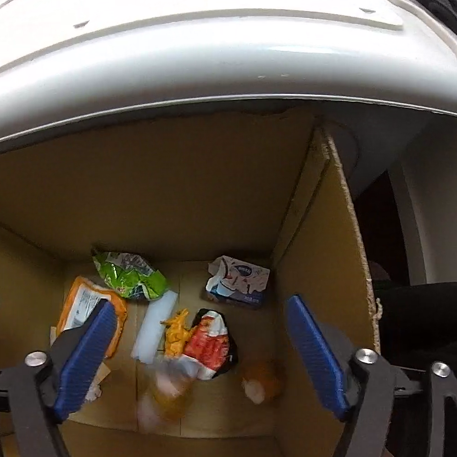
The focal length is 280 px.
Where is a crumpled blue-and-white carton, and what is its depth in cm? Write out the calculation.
Position in the image: (236, 280)
Opposite edges: (232, 300), (241, 260)
Size in the image = sqrt((241 - 232)**2 + (300 - 260)**2) = 41 px
True size ~ 5.6 cm
Distance from the camera = focal length * true size / size in the image = 280 * 5.6 / 41 = 38.2 cm
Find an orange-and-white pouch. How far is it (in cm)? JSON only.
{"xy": [164, 398], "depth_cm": 35.9}
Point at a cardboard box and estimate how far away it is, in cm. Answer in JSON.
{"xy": [318, 233], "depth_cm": 18.7}
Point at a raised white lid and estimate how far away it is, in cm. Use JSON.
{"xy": [153, 57], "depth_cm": 11.8}
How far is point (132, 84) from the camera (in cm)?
12.1
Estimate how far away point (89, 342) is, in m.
0.086
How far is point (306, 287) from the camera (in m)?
0.220
